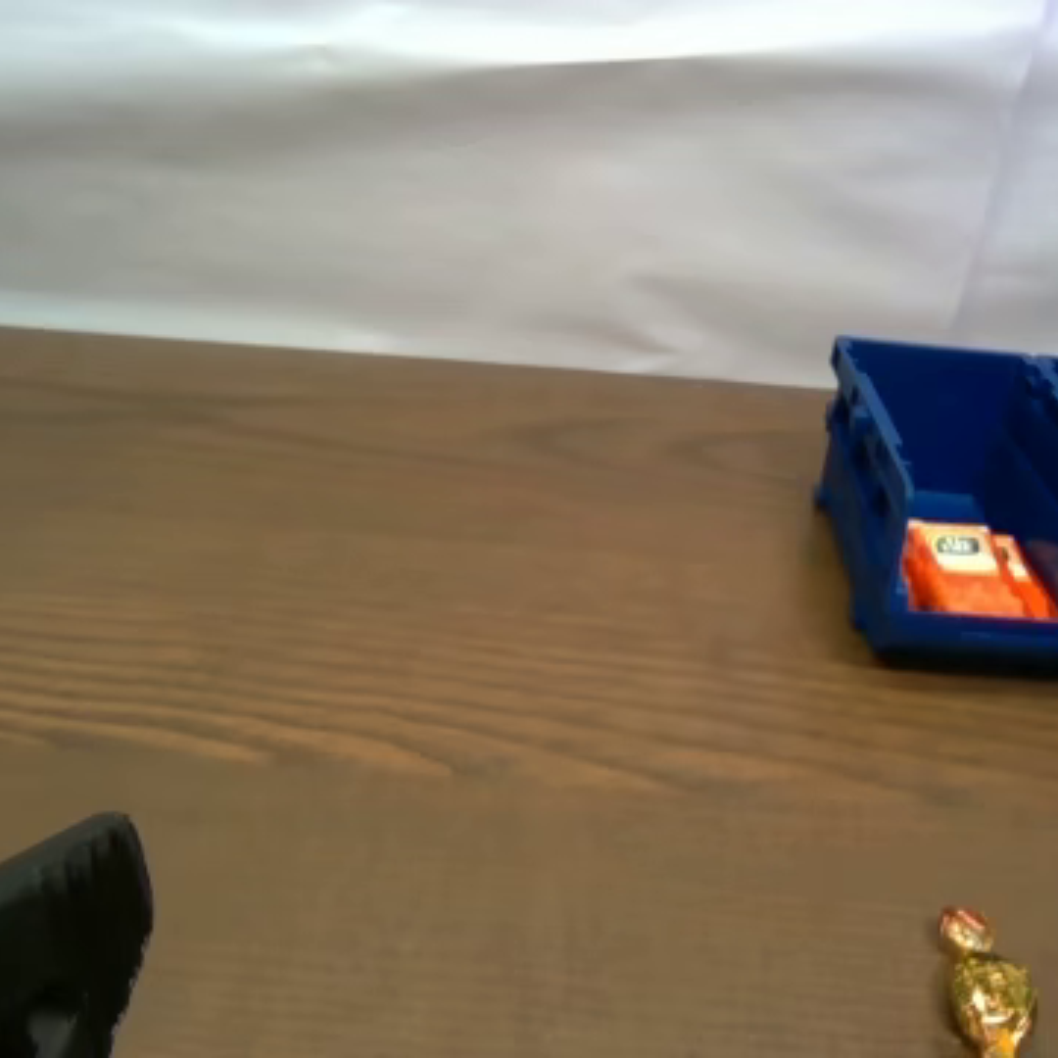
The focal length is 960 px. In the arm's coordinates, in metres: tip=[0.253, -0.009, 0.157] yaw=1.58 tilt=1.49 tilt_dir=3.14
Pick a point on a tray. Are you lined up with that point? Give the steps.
Tray: at (862, 530)
Where the gripper would land if lowered vertically: below the picture
Error right in the picture ≈ 0.110 m
Error up in the picture ≈ 0.288 m
Picture right, in the arm's axes = (cos(yaw), sin(yaw)) = (cos(1.58), sin(1.58)) = (-0.009, 1.000)
Picture up, in the arm's axes = (-sin(yaw), cos(yaw)) = (-1.000, -0.009)
Move = error right × picture right + error up × picture up = 0.110 × (-0.009, 1.000) + 0.288 × (-1.000, -0.009) = (-0.289, 0.107) m
Goal = tip + move = (0.253, -0.009) + (-0.289, 0.107) = (-0.036, 0.098) m
Length of the move = √((-0.289)² + 0.107²) = 0.308 m
Lined up (within 0.02 m)? 0.308 ≥ 0.02, so no
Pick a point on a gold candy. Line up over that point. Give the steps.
Gold candy: at (983, 985)
Where the gripper would land if lowered vertically: below the picture
Error right in the picture ≈ 0.112 m
Error up in the picture ≈ 0.095 m
Picture right, in the arm's axes = (cos(yaw), sin(yaw)) = (cos(1.58), sin(1.58)) = (-0.009, 1.000)
Picture up, in the arm's axes = (-sin(yaw), cos(yaw)) = (-1.000, -0.009)
Move = error right × picture right + error up × picture up = 0.112 × (-0.009, 1.000) + 0.095 × (-1.000, -0.009) = (-0.096, 0.111) m
Goal = tip + move = (0.253, -0.009) + (-0.096, 0.111) = (0.157, 0.102) m
Length of the move = √((-0.096)² + 0.111²) = 0.147 m
Already lined up (within 0.02 m)? 0.147 ≥ 0.02, so no
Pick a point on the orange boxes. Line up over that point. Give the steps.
Orange boxes: at (980, 574)
Where the gripper would land if lowered vertically: below the picture
Error right in the picture ≈ 0.155 m
Error up in the picture ≈ 0.270 m
Picture right, in the arm's axes = (cos(yaw), sin(yaw)) = (cos(1.58), sin(1.58)) = (-0.009, 1.000)
Picture up, in the arm's axes = (-sin(yaw), cos(yaw)) = (-1.000, -0.009)
Move = error right × picture right + error up × picture up = 0.155 × (-0.009, 1.000) + 0.270 × (-1.000, -0.009) = (-0.271, 0.153) m
Goal = tip + move = (0.253, -0.009) + (-0.271, 0.153) = (-0.018, 0.144) m
Length of the move = √((-0.271)² + 0.153²) = 0.311 m
Already lined up (within 0.02 m)? 0.311 ≥ 0.02, so no
